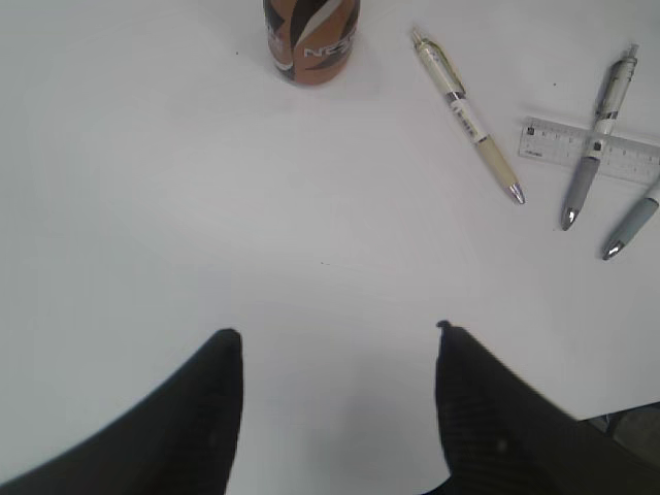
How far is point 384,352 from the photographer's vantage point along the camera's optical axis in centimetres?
35.9

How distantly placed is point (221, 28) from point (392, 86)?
129 millimetres

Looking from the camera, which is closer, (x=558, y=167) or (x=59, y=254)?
(x=59, y=254)

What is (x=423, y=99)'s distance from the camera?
37.2 centimetres

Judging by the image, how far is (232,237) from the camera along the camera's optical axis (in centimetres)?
35.6

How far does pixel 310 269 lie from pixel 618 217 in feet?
0.753

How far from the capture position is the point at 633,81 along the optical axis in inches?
15.13

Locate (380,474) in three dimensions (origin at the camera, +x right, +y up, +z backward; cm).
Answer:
(3.4, -16.9, -35.4)

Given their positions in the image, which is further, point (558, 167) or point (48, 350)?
point (558, 167)

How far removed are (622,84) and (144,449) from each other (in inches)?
16.04

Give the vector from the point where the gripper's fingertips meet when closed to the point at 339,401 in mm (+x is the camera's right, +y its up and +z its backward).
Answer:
(4, -87, -234)

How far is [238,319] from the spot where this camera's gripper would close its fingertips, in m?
0.244

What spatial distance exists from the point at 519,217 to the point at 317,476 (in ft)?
0.763

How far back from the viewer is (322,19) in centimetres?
27.6

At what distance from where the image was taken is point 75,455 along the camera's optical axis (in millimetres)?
70

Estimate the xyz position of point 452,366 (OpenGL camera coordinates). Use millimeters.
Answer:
(25, -28, -105)

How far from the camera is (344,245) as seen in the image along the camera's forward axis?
0.362m

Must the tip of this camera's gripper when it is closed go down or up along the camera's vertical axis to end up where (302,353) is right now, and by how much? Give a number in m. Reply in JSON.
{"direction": "down", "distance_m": 0.054}

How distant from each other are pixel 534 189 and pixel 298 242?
0.177 meters

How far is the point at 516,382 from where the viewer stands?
93mm

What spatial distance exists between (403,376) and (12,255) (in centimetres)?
28.0

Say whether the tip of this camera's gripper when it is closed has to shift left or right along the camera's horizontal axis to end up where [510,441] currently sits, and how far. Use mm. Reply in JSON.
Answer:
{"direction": "right", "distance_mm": 24}

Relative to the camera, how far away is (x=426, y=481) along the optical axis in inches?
14.03

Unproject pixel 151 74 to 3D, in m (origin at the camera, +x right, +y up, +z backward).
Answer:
(-0.127, 0.110, -0.360)
